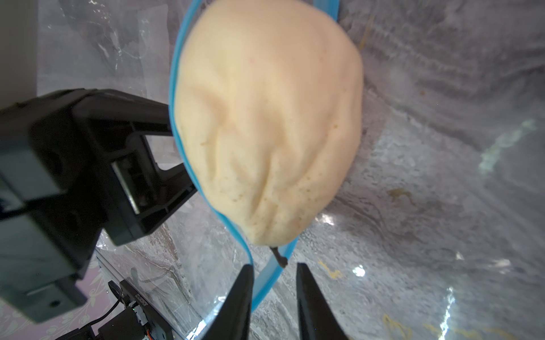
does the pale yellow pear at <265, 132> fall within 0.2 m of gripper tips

yes

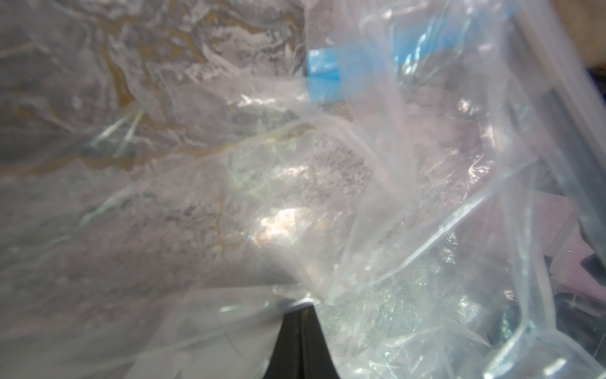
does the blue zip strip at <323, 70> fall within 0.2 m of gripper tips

yes

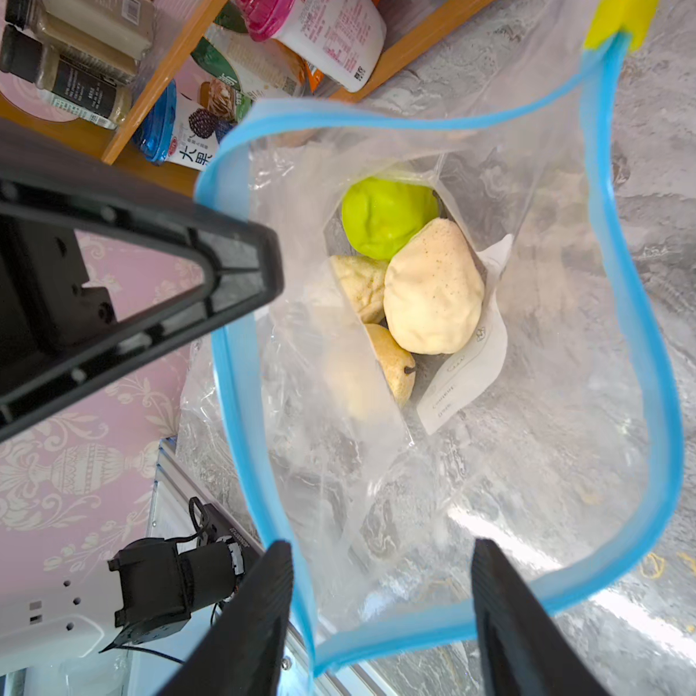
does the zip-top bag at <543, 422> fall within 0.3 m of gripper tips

yes

